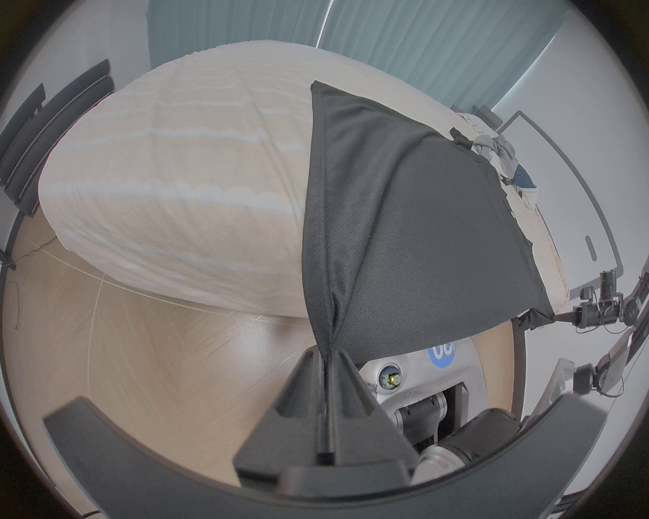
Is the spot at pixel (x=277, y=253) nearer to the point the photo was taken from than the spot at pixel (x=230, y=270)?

Yes

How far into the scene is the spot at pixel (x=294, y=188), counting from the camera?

Roughly 14.4 centimetres.

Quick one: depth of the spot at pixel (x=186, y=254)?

15.6 centimetres, roughly.

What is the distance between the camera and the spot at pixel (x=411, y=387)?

The spot at pixel (x=411, y=387) sits about 25.7 centimetres away.

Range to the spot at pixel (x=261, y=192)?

Looks like 13.4 centimetres.

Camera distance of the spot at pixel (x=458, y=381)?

The depth is 28.8 centimetres.

